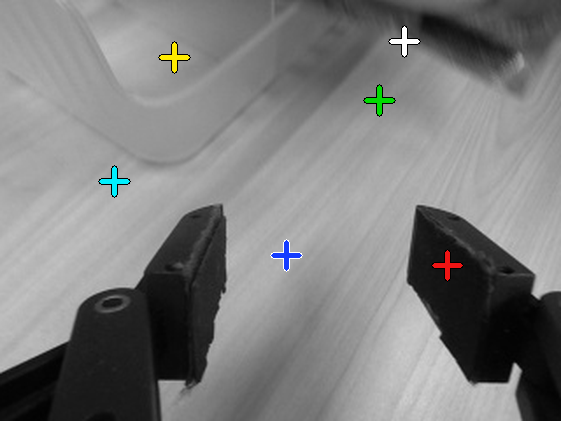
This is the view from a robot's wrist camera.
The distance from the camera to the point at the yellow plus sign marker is 228 millimeters.
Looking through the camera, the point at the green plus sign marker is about 229 millimeters away.
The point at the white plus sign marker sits 261 millimeters from the camera.
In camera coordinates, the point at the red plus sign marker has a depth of 83 millimeters.
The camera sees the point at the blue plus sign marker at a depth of 173 millimeters.
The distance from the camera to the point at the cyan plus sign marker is 183 millimeters.
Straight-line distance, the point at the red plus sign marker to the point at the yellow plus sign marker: 205 millimeters.
